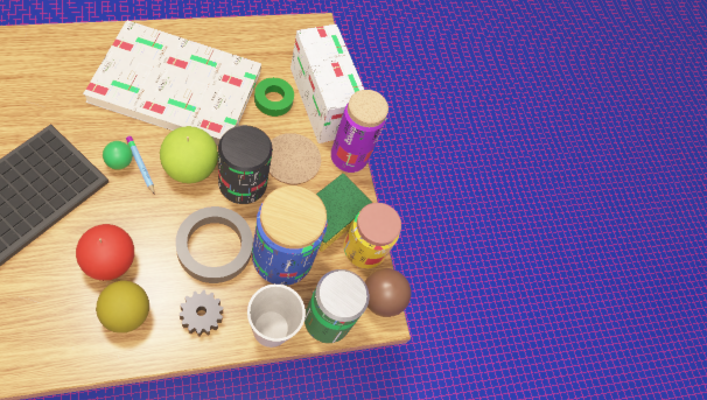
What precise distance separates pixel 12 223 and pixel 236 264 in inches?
12.23

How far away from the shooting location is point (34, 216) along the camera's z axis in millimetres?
819

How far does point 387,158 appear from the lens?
6.184ft

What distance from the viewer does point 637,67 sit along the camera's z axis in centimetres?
225.8

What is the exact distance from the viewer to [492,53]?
2157 millimetres

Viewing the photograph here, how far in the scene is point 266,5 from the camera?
2058 millimetres

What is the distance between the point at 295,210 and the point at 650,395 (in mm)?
1385

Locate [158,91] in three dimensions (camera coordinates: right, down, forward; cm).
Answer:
(-30.5, -16.9, 93.8)

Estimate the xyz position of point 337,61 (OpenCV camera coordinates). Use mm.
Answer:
(-25, -212, 938)

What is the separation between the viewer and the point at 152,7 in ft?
6.435

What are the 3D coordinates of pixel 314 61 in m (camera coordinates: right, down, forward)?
(-0.060, -0.211, 0.930)

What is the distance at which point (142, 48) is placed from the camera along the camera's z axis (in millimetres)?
968

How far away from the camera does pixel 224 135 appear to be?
82.7 centimetres

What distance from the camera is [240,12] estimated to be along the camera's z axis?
79.67 inches
